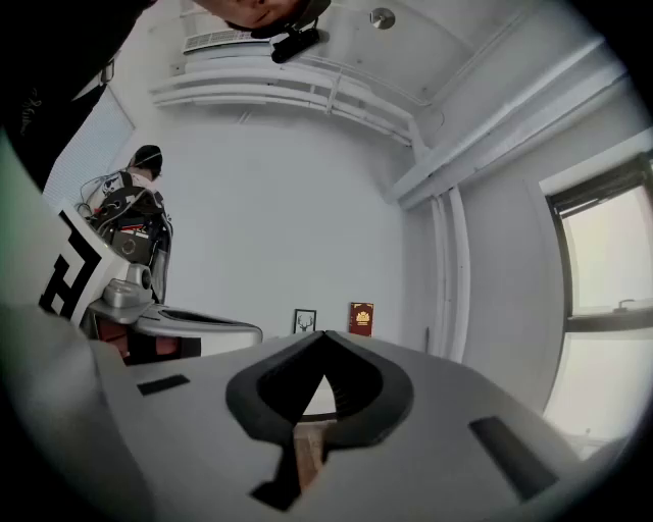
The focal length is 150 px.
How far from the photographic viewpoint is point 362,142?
1488mm

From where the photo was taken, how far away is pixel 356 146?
4.750 feet

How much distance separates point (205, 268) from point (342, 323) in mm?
1057

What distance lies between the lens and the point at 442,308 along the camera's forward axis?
0.973 m

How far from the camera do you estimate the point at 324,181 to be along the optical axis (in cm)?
125.8

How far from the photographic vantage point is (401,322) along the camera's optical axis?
4.002 feet

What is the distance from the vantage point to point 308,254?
111.6cm

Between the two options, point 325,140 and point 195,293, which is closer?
point 195,293

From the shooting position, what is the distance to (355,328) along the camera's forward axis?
1.058 metres

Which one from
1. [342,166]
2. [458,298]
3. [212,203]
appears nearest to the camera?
[458,298]

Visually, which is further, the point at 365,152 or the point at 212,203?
the point at 365,152

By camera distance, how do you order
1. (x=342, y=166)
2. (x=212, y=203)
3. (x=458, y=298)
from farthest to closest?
(x=342, y=166)
(x=212, y=203)
(x=458, y=298)

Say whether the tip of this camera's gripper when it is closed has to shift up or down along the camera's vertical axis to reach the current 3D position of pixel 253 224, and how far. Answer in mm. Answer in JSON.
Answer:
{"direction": "up", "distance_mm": 295}

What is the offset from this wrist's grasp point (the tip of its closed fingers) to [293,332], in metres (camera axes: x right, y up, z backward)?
(-0.227, -0.464, -0.882)

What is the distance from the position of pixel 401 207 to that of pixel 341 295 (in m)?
1.069

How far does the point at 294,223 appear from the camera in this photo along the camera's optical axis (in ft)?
3.693

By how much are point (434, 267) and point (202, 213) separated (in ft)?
6.674

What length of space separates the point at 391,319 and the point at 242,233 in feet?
4.439

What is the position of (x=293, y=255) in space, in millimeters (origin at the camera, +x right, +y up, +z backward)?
(-243, 19, -1086)

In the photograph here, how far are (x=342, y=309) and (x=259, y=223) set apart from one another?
877 millimetres

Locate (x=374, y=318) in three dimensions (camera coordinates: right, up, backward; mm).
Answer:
(382, -488, -1164)

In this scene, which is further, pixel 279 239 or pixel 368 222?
pixel 368 222

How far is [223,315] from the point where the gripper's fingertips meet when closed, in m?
1.095

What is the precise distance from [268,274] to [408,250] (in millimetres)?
1240

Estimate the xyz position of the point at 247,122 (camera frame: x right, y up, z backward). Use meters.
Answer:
(-0.821, 1.391, -1.172)

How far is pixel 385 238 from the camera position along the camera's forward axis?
131.6cm

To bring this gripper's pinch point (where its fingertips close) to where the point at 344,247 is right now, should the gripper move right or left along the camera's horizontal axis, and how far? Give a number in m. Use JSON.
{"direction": "right", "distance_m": 0.140}
